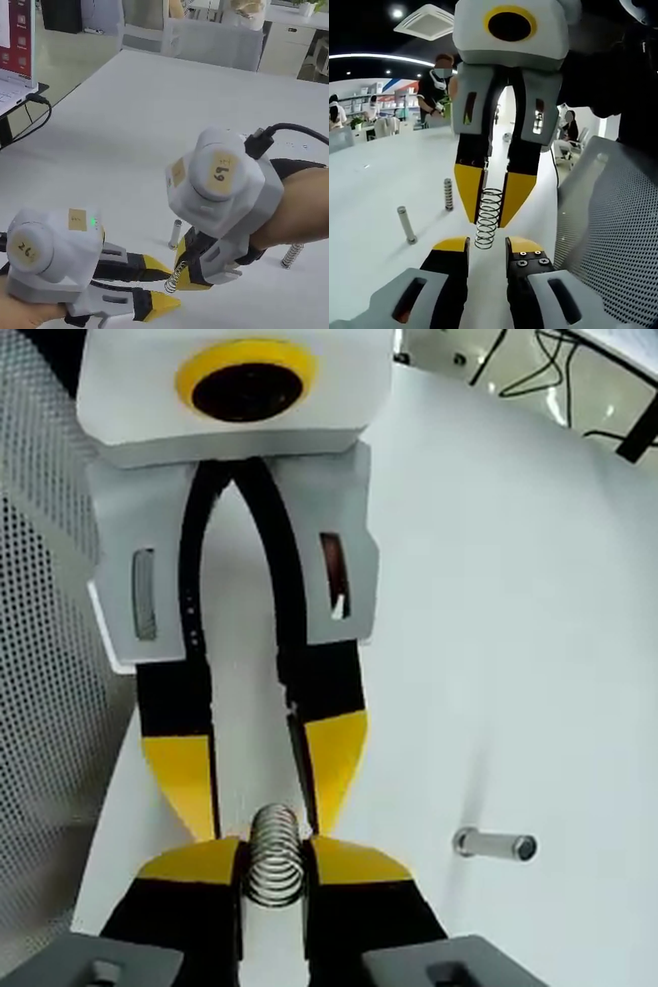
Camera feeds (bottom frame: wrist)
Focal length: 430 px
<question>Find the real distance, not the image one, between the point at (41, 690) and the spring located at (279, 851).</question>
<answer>Roughly 15.0 cm in a straight line.</answer>
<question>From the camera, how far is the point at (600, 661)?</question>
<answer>Around 26.8 cm.</answer>
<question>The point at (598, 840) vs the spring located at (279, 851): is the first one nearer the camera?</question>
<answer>no</answer>
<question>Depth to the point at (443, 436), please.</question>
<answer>About 32.2 cm.</answer>
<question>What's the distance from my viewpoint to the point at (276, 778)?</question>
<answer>I'd say 20.7 cm.</answer>
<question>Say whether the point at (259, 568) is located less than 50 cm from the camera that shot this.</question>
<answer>yes</answer>
